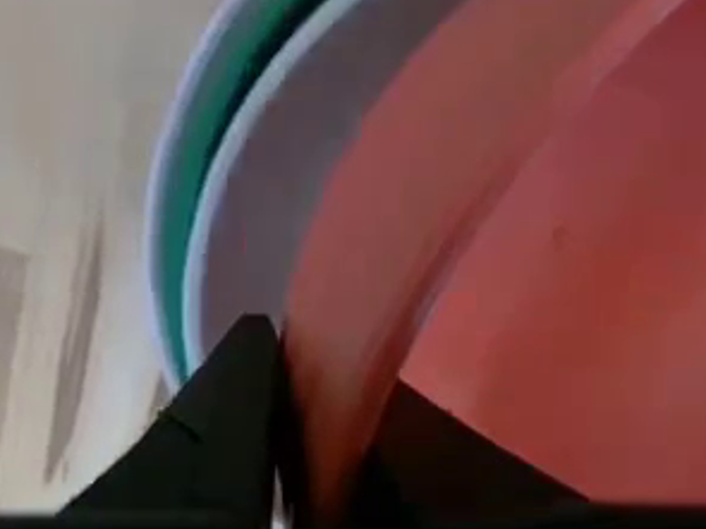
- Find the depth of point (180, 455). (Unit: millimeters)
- 65 millimeters
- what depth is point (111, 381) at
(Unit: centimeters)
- 26.3 centimeters
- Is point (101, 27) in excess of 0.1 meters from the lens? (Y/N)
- Y
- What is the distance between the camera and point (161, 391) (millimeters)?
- 268 millimeters
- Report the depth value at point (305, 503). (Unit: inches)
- 3.5 inches
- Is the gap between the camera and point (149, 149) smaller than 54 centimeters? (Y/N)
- Y
